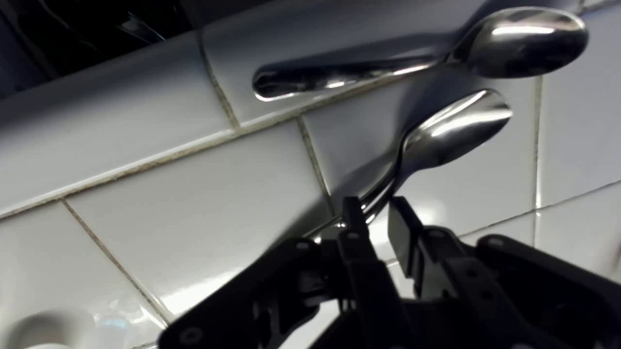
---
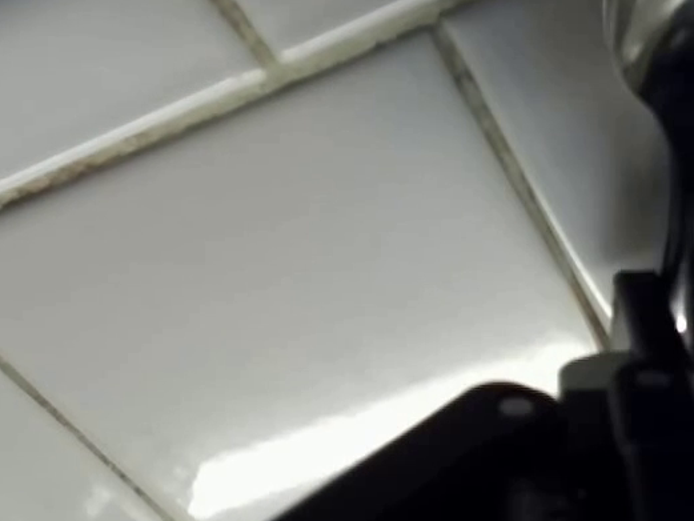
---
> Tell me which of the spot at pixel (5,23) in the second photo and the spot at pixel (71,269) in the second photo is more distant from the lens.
The spot at pixel (71,269) in the second photo.
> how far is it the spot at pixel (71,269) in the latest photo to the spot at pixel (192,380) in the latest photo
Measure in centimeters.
Around 3.4 cm.
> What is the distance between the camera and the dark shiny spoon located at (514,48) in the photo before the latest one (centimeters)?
Around 14.4 cm.
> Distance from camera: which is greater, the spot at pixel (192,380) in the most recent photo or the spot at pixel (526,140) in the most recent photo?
The spot at pixel (192,380) in the most recent photo.
